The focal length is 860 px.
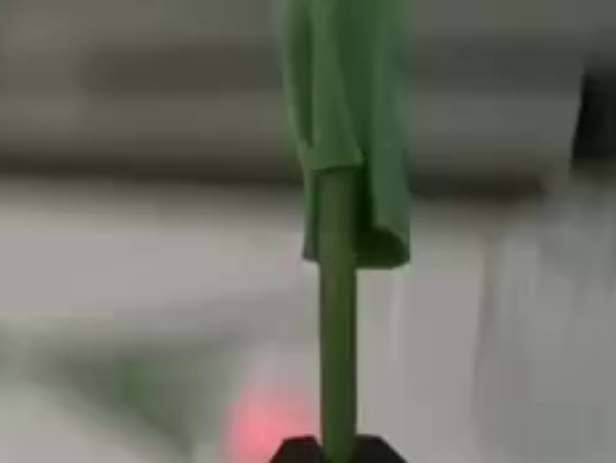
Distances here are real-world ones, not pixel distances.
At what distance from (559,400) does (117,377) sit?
0.660 ft

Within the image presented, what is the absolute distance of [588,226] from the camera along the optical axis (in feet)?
0.978

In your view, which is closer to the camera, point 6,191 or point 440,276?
point 440,276

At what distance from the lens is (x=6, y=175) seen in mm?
504

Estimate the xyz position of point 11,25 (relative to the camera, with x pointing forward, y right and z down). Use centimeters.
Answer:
(239.7, -82.7, -56.9)

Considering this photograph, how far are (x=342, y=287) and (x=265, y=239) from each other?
1.161ft

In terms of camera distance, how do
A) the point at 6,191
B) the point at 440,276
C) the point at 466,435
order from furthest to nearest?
the point at 6,191 → the point at 440,276 → the point at 466,435

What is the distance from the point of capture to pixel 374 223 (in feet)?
0.340

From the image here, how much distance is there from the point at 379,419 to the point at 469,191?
5.57 inches

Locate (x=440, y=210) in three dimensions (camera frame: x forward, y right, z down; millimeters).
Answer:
(454, 68, -10)

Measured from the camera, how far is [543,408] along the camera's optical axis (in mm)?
314

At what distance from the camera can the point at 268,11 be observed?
7.601 feet

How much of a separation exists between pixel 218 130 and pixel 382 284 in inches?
62.34

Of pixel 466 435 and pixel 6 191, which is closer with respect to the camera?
pixel 466 435

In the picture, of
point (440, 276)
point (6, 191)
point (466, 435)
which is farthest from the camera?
point (6, 191)

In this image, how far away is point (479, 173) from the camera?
46.1 centimetres

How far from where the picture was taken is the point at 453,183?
0.457 m

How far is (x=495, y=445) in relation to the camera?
34.7cm

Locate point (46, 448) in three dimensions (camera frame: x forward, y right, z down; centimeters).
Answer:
(37.0, -11.8, 9.8)

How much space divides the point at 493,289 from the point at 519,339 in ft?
0.078

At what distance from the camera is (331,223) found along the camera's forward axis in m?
0.103

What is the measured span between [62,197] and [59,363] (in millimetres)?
125
